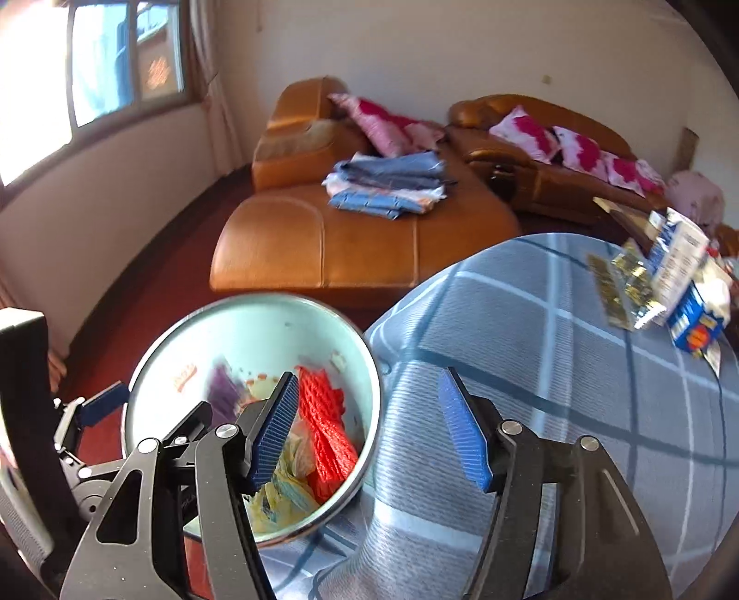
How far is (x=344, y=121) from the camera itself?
1169 millimetres

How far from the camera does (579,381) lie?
0.174 metres

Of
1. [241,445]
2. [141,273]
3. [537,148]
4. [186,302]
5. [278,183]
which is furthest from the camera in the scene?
[537,148]

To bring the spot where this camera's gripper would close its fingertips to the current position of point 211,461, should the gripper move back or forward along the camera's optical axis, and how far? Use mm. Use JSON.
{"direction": "back", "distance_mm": 70}

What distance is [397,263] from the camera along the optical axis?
29.43 inches

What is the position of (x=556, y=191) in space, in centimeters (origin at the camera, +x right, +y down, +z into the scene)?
(123.9, -72.2, 144.5)

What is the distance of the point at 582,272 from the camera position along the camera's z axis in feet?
0.866

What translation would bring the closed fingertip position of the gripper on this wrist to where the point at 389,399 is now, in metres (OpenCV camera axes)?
(0.014, 0.026, 0.050)

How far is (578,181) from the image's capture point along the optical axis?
1.390 m

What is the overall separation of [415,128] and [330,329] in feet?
5.433

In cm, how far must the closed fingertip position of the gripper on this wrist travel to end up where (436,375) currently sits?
7.0

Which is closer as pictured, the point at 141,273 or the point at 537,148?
the point at 141,273

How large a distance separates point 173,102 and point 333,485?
236.7cm

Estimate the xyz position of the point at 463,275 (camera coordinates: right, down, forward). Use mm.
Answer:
(91, -26, 257)

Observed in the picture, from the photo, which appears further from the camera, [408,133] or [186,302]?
[408,133]

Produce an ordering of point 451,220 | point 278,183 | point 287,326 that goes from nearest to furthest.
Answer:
point 287,326 → point 451,220 → point 278,183

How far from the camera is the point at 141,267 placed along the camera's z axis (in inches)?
51.98

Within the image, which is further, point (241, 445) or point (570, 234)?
point (570, 234)

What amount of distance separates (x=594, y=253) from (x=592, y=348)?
17.5cm

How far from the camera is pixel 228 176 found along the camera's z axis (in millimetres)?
2172

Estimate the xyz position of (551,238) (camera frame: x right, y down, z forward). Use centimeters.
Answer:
(24.2, -8.4, 30.9)

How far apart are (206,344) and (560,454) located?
0.979 ft

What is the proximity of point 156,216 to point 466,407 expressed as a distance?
2.045 m

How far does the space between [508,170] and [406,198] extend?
1109 mm

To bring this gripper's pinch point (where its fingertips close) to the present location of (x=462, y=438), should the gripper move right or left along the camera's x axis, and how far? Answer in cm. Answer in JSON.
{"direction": "right", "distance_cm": 3.1}

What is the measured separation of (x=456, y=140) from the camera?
5.479ft

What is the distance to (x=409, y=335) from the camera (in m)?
0.213
